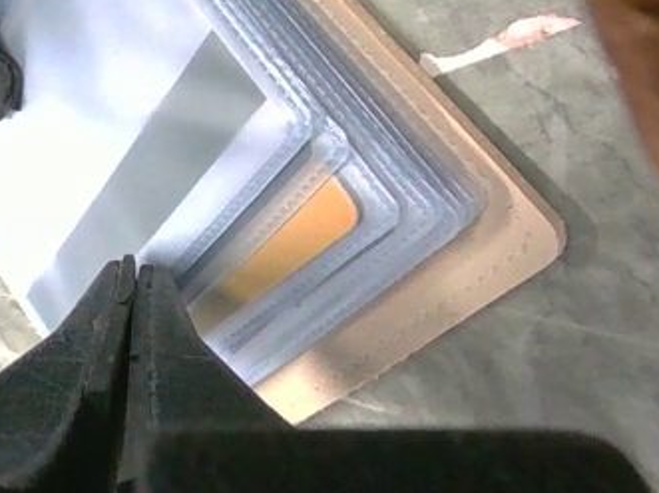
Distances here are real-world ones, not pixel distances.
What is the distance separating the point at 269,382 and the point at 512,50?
3.02 inches

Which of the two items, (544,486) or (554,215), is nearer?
(544,486)

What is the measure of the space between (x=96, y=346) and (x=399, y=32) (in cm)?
6.2

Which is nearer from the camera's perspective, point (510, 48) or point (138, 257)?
point (510, 48)

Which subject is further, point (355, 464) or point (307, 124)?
point (307, 124)

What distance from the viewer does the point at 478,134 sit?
0.419 ft

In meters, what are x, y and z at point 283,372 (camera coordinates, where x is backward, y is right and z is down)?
(-0.161, -0.009, 0.023)

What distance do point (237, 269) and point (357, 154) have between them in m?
0.032

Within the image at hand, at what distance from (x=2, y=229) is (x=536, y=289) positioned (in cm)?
10.4

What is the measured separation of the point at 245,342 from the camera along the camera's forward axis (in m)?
0.154

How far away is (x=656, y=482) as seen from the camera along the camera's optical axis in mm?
144

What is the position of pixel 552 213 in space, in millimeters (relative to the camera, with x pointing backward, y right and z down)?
(-129, 30, -5)

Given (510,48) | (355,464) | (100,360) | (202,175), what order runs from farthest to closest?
(202,175) → (510,48) → (100,360) → (355,464)

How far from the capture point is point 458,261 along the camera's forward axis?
136 millimetres

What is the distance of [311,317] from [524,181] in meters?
0.041

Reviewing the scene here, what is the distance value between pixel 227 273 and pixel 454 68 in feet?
0.166

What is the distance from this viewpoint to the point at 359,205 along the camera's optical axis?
0.129 metres

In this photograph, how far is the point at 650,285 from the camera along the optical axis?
127 mm

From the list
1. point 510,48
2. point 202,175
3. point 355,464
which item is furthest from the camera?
point 202,175

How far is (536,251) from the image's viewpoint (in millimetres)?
133

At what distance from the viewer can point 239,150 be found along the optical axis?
0.441 ft

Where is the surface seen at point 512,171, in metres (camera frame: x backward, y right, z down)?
(-0.128, 0.025, -0.011)

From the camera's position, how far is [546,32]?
11.6 cm
